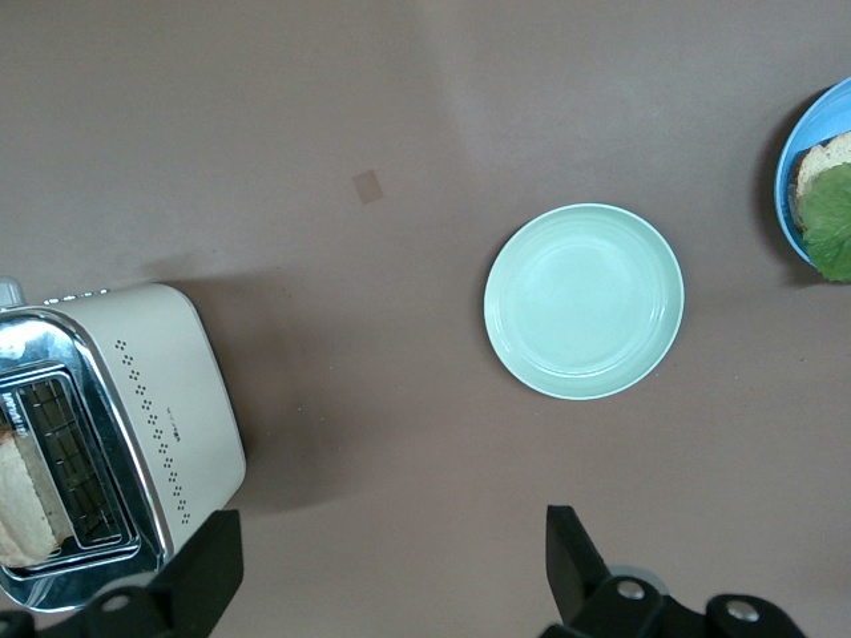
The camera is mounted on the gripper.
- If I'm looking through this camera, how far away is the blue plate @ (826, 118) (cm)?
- 48.7 cm
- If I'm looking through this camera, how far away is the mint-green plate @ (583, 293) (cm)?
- 52.8 cm
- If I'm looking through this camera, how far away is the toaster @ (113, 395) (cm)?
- 38.8 cm
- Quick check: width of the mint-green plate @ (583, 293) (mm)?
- 199 mm
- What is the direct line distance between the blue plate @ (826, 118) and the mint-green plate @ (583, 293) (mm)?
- 278 mm
